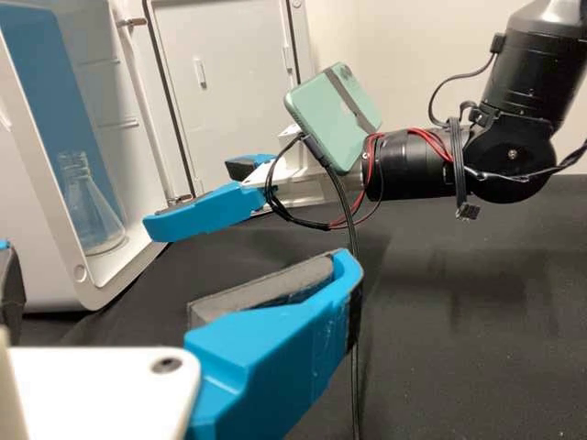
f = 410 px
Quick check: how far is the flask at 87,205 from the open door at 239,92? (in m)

Close to 0.288 m.

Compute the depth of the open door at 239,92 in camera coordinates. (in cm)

65.9 cm.

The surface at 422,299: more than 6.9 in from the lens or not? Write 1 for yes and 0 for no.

1

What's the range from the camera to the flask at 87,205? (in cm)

59.8 cm.

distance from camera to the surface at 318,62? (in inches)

Close to 29.9 in.

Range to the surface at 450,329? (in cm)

I'd estimate 36.0 cm.

